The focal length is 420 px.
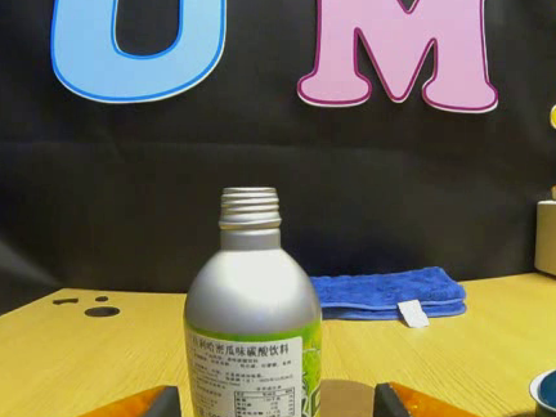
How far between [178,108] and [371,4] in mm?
355

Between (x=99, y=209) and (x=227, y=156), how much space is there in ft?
0.744

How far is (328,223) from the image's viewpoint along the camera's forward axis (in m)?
0.654

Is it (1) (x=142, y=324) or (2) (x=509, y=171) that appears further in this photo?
(2) (x=509, y=171)

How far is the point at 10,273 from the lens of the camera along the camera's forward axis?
23.64 inches

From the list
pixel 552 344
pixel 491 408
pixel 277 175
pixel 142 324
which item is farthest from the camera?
pixel 277 175

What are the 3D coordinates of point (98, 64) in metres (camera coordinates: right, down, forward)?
(-0.271, -0.244, 0.543)

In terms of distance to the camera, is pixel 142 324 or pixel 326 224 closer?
pixel 142 324

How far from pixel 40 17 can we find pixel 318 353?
67.5cm

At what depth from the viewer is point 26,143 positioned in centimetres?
56.6

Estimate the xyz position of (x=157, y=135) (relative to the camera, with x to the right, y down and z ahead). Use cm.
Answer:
(-18.1, -12.4, 59.1)

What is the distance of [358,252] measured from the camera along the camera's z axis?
673 millimetres

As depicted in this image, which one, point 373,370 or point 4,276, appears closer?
point 373,370

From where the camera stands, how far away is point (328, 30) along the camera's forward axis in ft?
1.866

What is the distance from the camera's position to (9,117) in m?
0.550

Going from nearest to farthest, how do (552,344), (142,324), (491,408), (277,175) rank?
(491,408) < (552,344) < (142,324) < (277,175)

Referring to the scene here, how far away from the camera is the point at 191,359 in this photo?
169 mm

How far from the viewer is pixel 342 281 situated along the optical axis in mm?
671

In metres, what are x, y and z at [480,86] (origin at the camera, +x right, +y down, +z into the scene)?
(0.346, -0.234, 0.613)

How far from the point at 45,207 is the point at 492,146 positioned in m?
0.770

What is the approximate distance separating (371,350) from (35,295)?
56.7cm

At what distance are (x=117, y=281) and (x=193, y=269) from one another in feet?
0.446

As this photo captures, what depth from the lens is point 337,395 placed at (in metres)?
0.314
